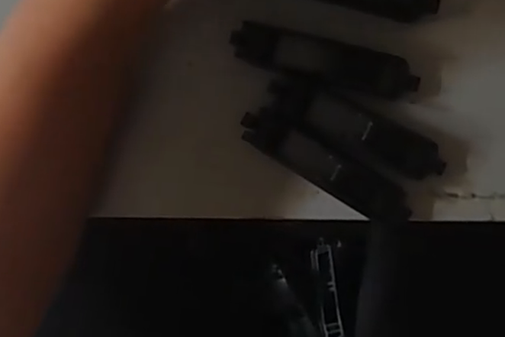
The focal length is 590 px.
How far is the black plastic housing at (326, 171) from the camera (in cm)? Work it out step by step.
Opposite edges: (243, 116), (408, 217)
Actual size: about 7.7 cm
Apparent size = sqrt((408 - 243)^2 + (217 - 116)^2) = 193 px
Depth = focal length * actual size / apparent size = 590 * 7.7 / 193 = 23.5 cm
